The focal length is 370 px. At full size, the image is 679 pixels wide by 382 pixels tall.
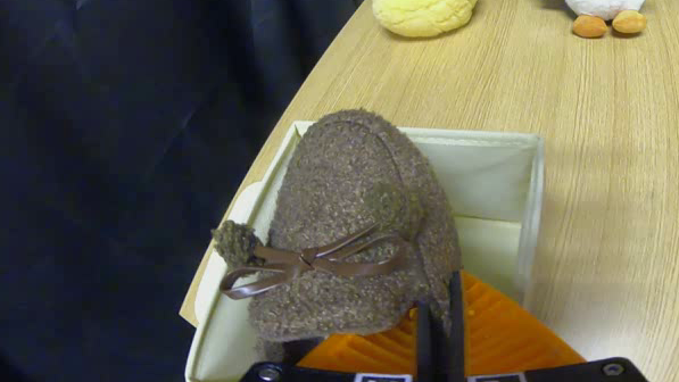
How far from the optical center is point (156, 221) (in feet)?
2.62

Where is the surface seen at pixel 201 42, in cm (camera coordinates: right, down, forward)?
(-34.6, -37.1, 77.8)

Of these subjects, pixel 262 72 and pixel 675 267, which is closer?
pixel 675 267

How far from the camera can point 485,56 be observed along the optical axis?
1.486 feet

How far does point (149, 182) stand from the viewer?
0.77 metres

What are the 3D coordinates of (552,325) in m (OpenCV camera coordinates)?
(0.177, 0.150, 0.279)

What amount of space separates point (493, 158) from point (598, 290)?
190 mm

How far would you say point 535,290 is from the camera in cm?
30.1

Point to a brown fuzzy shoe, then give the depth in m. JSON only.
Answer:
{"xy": [354, 230], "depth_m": 0.143}

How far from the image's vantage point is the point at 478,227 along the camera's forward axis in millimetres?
319

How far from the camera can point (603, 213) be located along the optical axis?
0.972 feet

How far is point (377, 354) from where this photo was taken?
0.10m

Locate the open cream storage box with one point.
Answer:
(513, 190)

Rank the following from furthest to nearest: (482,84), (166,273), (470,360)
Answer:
(166,273) > (482,84) > (470,360)

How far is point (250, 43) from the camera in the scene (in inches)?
36.61

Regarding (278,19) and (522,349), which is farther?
(278,19)

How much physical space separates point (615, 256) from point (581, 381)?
0.29 metres

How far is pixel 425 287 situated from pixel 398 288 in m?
0.01

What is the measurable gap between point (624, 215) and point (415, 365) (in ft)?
1.03
